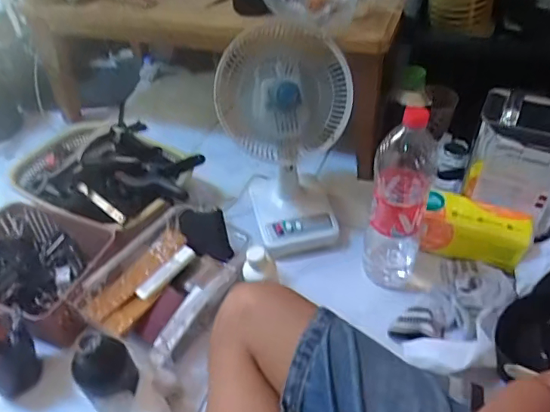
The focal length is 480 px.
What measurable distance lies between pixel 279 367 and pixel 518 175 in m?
0.505

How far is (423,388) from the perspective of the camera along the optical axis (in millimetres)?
492

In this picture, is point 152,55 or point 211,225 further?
point 152,55

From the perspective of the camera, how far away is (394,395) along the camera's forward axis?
0.481 meters

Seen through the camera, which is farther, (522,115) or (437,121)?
(437,121)

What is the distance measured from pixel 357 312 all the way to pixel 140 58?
0.919 metres

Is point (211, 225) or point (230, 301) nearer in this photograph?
point (230, 301)

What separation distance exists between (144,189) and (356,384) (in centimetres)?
52.1

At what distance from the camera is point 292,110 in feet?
2.465

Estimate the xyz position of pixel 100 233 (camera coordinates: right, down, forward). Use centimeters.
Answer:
(-29.7, 4.7, 81.3)

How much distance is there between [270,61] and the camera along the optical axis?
76.8 cm

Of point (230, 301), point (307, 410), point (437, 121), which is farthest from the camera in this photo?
point (437, 121)

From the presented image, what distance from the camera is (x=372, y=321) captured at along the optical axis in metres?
0.798

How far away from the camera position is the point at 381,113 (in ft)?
3.487

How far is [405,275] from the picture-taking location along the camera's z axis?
2.567 ft

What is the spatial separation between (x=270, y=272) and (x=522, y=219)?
41.7 centimetres

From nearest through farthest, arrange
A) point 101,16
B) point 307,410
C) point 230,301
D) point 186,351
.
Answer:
point 307,410, point 230,301, point 186,351, point 101,16

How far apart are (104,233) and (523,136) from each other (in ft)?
2.279

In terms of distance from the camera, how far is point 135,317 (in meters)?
0.697

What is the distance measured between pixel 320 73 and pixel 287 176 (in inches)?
7.93

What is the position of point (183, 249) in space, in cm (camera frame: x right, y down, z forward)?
(-14.4, 6.8, 75.0)

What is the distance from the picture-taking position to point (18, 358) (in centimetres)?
65.7

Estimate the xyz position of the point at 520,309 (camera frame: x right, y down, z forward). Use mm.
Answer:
(346, 146, 672)
